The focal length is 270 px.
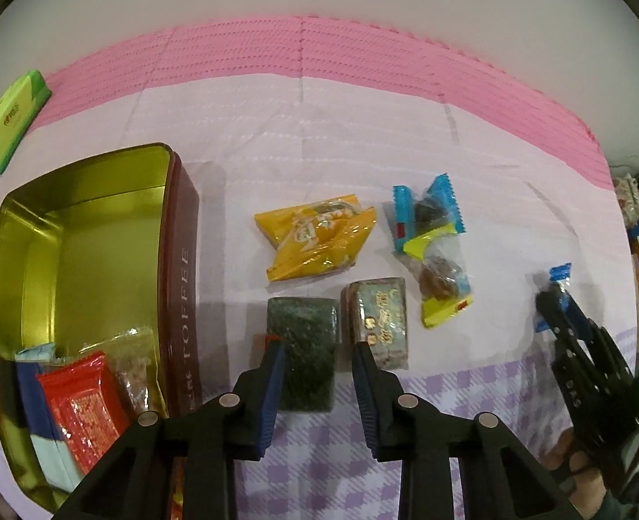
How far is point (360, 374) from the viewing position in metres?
0.10

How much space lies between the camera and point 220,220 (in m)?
0.17

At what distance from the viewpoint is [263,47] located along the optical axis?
216mm

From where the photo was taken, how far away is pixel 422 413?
0.224 feet

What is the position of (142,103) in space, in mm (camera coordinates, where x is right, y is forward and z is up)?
(-162, 183, 147)

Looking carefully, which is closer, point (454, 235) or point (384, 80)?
point (454, 235)

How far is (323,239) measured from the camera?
134mm

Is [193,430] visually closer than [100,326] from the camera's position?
Yes

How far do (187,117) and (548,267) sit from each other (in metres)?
0.35

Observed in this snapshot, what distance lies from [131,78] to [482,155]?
366mm

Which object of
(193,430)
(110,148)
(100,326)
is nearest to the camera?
(193,430)

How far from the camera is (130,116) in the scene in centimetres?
17.9

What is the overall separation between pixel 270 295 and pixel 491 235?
0.18 metres

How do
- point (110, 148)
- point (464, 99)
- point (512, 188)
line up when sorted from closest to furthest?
point (110, 148)
point (512, 188)
point (464, 99)

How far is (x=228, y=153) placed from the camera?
17.9 cm

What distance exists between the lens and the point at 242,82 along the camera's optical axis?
0.20 m

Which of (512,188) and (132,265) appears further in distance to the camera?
(512,188)

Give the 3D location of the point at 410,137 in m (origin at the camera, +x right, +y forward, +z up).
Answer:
(0.076, 0.205, 0.103)

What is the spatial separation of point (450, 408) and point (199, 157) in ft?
0.82

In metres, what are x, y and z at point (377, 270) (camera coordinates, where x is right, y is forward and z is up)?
(0.037, 0.170, -0.006)

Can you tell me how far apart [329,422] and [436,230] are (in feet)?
0.44

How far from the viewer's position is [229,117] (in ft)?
0.61

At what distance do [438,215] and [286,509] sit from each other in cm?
21.6
